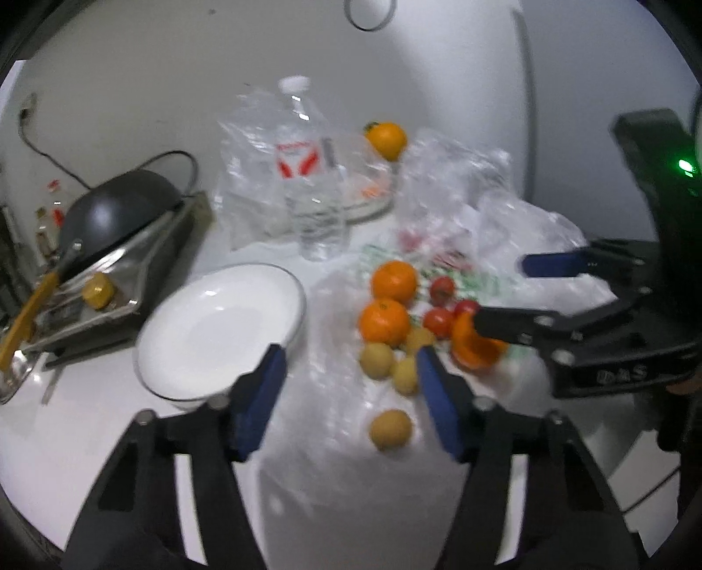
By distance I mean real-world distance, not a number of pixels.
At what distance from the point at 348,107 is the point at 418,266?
474mm

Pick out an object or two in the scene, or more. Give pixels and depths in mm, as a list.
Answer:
- small yellow fruits (377, 360): 175 mm

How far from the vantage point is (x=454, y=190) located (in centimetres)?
27.4

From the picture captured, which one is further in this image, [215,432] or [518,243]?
[518,243]

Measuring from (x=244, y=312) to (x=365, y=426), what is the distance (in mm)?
170

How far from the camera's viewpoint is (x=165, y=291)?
0.33m

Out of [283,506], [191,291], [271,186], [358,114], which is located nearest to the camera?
[283,506]

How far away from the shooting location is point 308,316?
0.591 feet

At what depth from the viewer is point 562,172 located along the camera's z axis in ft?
1.39

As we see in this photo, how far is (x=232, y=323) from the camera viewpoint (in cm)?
24.9

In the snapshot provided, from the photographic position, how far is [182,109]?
0.43 m

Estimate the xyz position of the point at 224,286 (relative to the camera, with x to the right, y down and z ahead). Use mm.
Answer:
(-141, 3, 282)

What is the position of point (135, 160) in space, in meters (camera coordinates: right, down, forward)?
(-0.518, -0.300, 0.448)

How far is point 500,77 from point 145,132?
0.98 metres

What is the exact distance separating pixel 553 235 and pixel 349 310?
24.2 cm

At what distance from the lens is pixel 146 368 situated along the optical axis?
178 mm

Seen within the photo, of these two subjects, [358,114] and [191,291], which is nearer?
[191,291]

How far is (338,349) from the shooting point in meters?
0.19
